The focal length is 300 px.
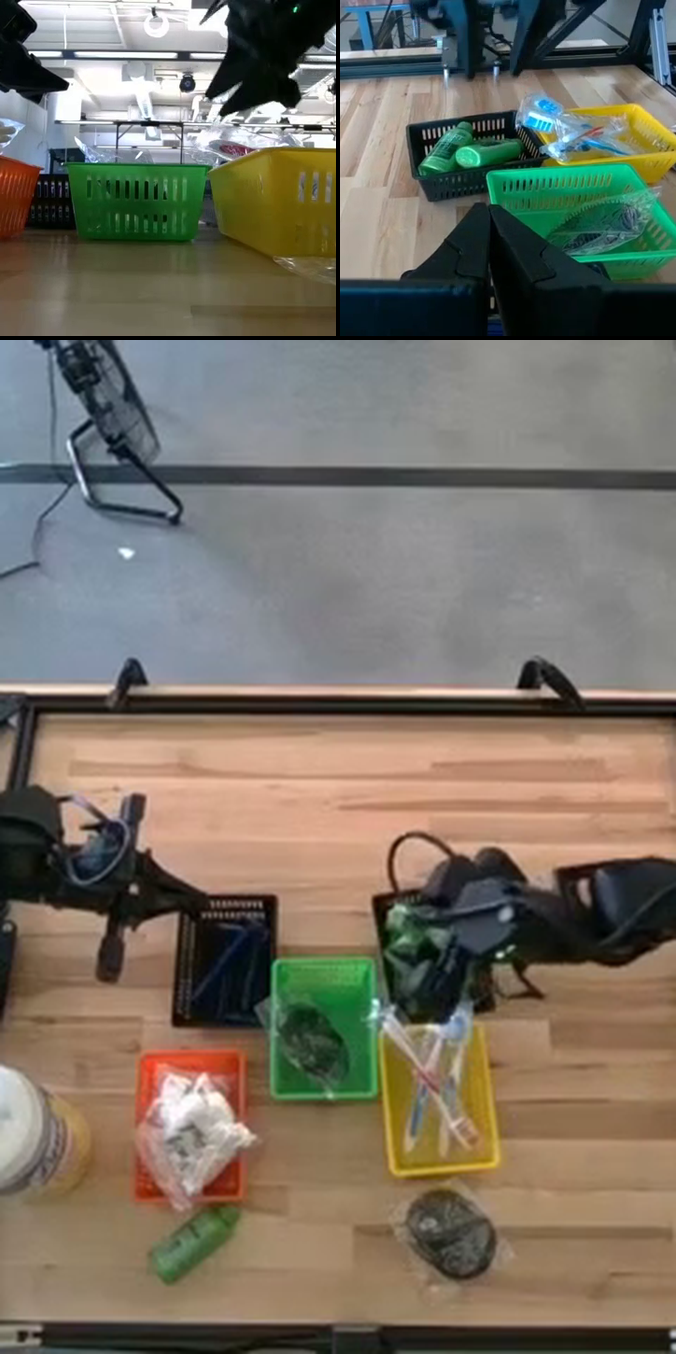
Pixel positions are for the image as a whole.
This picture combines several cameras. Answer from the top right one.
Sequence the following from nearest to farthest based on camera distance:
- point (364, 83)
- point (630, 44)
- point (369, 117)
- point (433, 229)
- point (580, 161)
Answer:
point (433, 229) → point (580, 161) → point (369, 117) → point (364, 83) → point (630, 44)

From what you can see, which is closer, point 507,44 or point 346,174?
point 346,174

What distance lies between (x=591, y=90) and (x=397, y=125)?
0.374 m

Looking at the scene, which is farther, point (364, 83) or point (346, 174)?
point (364, 83)

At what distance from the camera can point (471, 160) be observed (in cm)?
33.2

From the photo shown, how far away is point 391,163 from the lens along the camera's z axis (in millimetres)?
407

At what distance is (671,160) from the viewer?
37.6cm

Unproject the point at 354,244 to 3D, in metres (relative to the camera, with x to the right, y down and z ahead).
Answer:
(-0.163, 0.082, 0.300)

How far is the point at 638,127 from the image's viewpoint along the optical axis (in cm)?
44.5

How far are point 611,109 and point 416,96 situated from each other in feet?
1.142

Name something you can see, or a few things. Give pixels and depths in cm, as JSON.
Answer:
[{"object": "black basket", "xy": [439, 182], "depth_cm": 32.8}]

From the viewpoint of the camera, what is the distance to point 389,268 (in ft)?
0.931

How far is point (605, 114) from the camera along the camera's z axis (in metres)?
0.437

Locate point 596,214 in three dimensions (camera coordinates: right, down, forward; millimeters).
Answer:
(82, 44, 302)

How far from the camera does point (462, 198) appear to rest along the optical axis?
1.195 feet

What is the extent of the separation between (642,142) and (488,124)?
20.6 centimetres

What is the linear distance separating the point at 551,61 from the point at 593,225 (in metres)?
0.492

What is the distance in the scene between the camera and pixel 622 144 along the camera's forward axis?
39.6 centimetres
